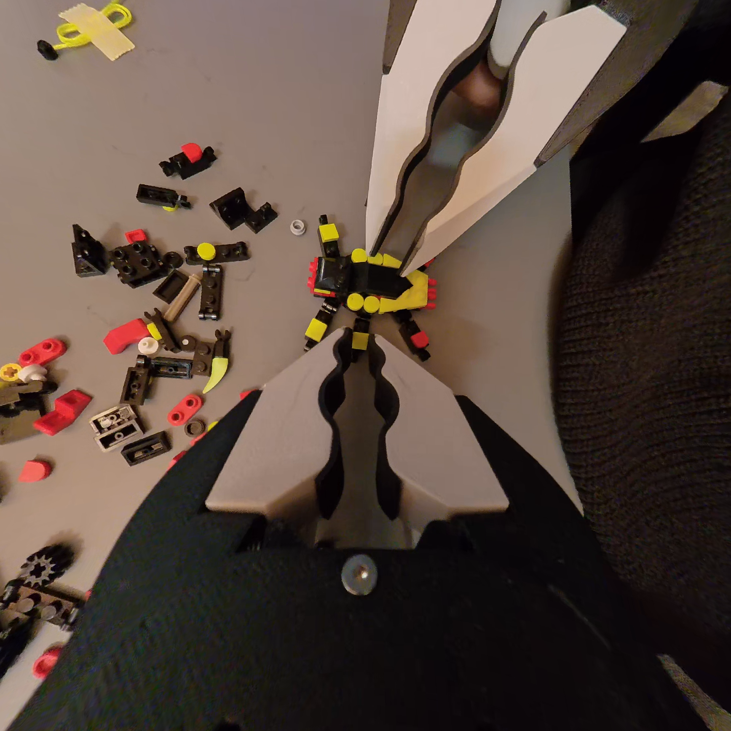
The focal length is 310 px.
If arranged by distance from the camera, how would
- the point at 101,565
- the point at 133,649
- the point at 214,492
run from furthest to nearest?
the point at 101,565 → the point at 214,492 → the point at 133,649

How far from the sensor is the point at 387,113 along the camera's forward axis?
0.12 meters

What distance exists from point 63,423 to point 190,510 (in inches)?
4.24

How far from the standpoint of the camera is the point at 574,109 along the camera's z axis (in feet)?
0.34

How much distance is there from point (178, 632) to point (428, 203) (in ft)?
0.69

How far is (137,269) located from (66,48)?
12.8 centimetres

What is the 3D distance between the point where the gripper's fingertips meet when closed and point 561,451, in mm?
132

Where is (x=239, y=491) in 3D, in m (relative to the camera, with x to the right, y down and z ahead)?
(-0.027, 0.027, 0.067)

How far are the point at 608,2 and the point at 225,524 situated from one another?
0.18m

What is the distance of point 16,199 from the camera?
141 millimetres

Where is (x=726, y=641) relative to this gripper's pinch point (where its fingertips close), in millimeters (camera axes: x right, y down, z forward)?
(188, 159, 7)

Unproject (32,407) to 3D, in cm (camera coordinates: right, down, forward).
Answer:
(-13.5, 1.7, 12.4)

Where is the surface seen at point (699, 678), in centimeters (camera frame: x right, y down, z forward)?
(19.4, 18.2, 17.9)

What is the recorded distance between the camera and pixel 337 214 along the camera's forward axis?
0.573 ft

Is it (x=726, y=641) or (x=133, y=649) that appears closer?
(x=133, y=649)

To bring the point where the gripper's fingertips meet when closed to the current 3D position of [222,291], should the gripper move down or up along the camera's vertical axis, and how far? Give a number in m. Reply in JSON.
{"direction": "up", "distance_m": 0.023}

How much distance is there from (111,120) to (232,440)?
0.19m

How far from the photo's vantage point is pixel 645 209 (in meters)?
0.17

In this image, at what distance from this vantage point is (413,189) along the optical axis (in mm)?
189

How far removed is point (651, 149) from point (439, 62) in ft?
0.69

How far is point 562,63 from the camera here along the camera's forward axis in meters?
0.10

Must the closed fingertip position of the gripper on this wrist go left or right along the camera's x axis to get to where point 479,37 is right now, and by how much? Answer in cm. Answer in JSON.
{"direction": "right", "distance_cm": 3.8}

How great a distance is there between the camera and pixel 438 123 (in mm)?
202

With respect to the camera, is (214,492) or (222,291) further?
(222,291)

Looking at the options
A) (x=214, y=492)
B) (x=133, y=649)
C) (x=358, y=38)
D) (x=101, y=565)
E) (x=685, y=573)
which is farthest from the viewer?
(x=358, y=38)

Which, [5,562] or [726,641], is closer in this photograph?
[5,562]

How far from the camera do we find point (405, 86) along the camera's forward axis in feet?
0.37
